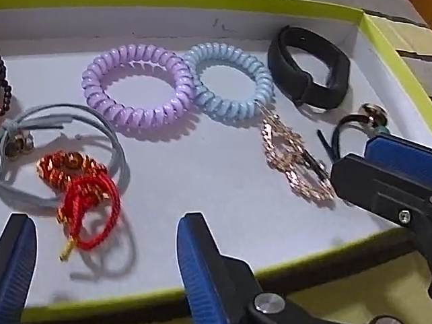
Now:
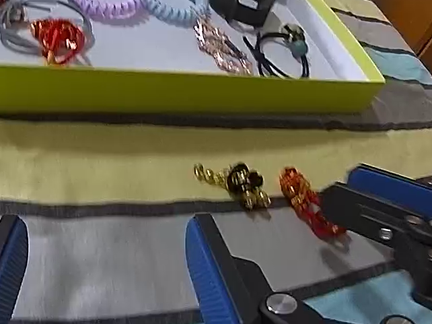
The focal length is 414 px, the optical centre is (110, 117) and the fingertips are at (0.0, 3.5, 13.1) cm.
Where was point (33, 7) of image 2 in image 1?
[38, 128]
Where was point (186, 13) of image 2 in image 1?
[249, 107]
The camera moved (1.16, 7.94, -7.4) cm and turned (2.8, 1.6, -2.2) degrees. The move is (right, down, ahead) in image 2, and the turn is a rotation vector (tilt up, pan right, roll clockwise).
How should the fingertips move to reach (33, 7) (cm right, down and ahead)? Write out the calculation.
Match in image 1: (38, 128)
Lens distortion: small
Without the rotation = (38, 128) rotated by (-2.8, -1.6, 2.2) degrees = (25, 145)
Disparity in y = 145 - 7 = 138 px
Pixels from centre = 145 - 117 = 28 px
Depth = (focal length · move down - pixels from centre · move ahead) / disparity = (414 · 7.94 - 28 · (-7.4)) / 138 = (3287.16 - (-207.2)) / 138 = 3494.36 / 138 = 25.3 cm
Right of the camera ≈ -4.9 cm
Down from the camera ≈ -6.9 cm
Offset = (right, down, depth) - fingertips = (-4.9, -6.9, 25.3) - (0.0, 3.5, 13.1) = (-4.9, -10.4, 12.2) cm
Would the fingertips close on that exact spot? no
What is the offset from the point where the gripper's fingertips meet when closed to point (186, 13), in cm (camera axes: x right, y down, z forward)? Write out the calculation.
Match in image 1: (249, 107)
Lens distortion: small
Without the rotation = (249, 107) rotated by (-2.8, -1.6, 2.2) degrees = (236, 132)
Disparity in y = 132 - 13 = 119 px
Pixels from centre = 132 - 117 = 15 px
Depth = (focal length · move down - pixels from centre · move ahead) / disparity = (414 · 7.94 - 15 · (-7.4)) / 119 = (3287.16 - (-111)) / 119 = 3398.16 / 119 = 28.6 cm
Right of the camera ≈ 5.5 cm
Down from the camera ≈ -7.4 cm
Offset = (right, down, depth) - fingertips = (5.5, -7.4, 28.6) - (0.0, 3.5, 13.1) = (5.5, -10.9, 15.5) cm
Would the fingertips close on that exact spot? no
